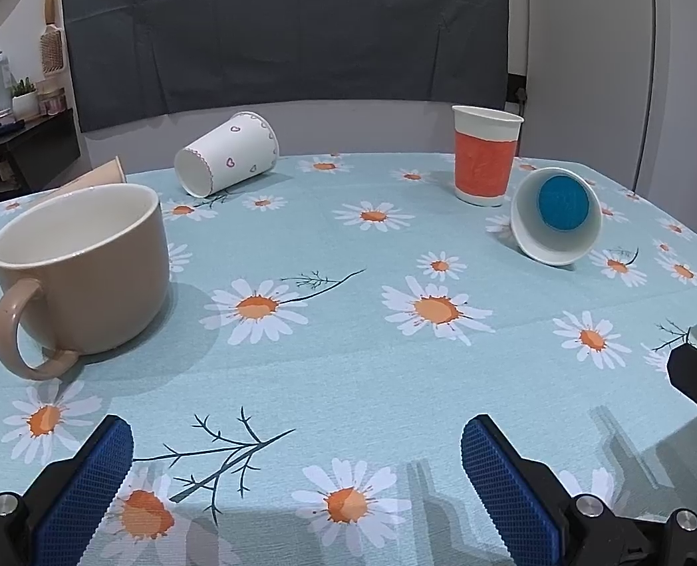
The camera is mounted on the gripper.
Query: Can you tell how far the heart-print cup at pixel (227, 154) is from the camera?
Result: 366 millimetres
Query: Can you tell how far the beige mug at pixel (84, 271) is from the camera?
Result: 147 millimetres
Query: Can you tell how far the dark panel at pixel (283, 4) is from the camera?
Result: 799 millimetres
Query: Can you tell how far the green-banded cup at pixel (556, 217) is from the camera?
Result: 349 millimetres
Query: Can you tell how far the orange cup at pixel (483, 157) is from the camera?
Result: 359 millimetres
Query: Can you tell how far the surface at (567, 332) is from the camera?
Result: 225 millimetres
